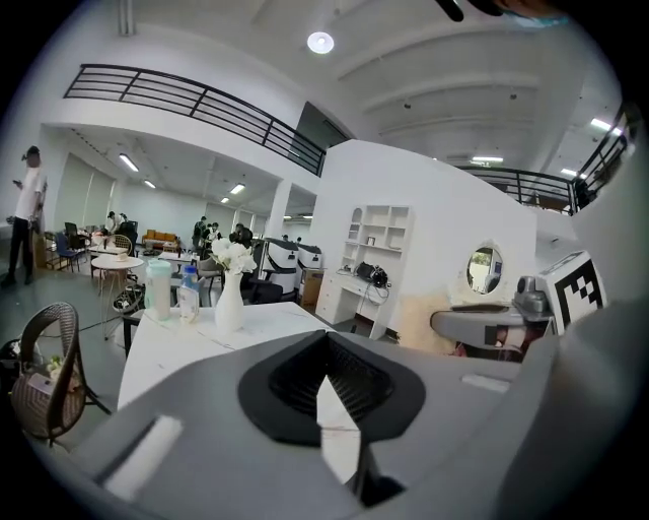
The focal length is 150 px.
* **closer to viewer the point at (360, 204) vs the point at (309, 115):** The point at (360, 204).
* **estimated 3D distance, the point at (360, 204) to the point at (458, 280):** 1.9 m.
* **measured depth of the point at (348, 154):** 3.1 m.
* **the point at (458, 280) camera distance:** 1.6 m.
* **the point at (186, 199) depth:** 4.4 m.
